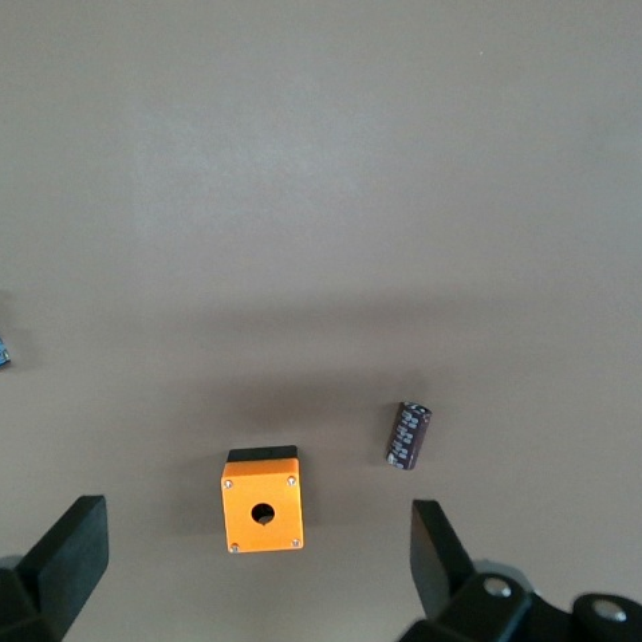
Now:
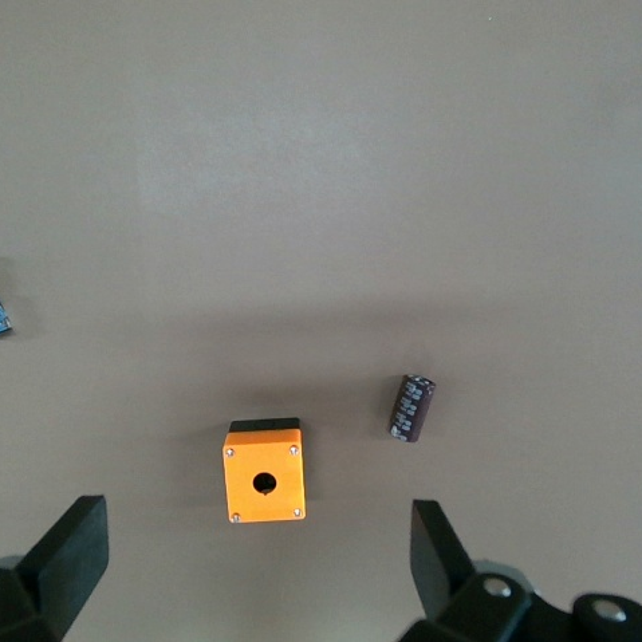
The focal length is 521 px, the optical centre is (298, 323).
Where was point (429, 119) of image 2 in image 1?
[422, 151]
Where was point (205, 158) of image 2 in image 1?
[201, 192]
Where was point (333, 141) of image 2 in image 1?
[327, 173]
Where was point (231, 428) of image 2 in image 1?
[229, 457]
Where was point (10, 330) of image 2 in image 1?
[8, 362]
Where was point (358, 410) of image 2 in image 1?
[355, 438]
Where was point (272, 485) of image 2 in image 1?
[271, 516]
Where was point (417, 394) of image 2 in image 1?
[413, 423]
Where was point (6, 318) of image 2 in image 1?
[4, 351]
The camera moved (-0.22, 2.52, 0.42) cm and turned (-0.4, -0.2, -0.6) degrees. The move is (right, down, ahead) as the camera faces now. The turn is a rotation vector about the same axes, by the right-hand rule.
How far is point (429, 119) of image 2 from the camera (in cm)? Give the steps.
Match in image 1: (422, 151)
Lens distortion: small
Corrected for the turn = (422, 151) rotated by (0.4, 0.2, 0.6) degrees = (426, 148)
Shift in y = 148 - 119 = 29 px
Pixels from centre = 148 - 323 = -175 px
Depth = (focal length * move down - pixels from centre * move ahead) / shift = (521 * 2.52 - (-175) * 0.42) / 29 = (1312.92 - (-73.5)) / 29 = 1386.42 / 29 = 47.8 cm
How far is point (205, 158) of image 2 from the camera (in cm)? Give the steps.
Match in image 1: (201, 192)
Lens distortion: small
Corrected for the turn = (201, 192) rotated by (0.4, 0.2, 0.6) degrees = (204, 187)
Shift in y = 187 - 158 = 29 px
Pixels from centre = 187 - 323 = -136 px
Depth = (focal length * move down - pixels from centre * move ahead) / shift = (521 * 2.52 - (-136) * 0.42) / 29 = (1312.92 - (-57.12)) / 29 = 1370.04 / 29 = 47.2 cm
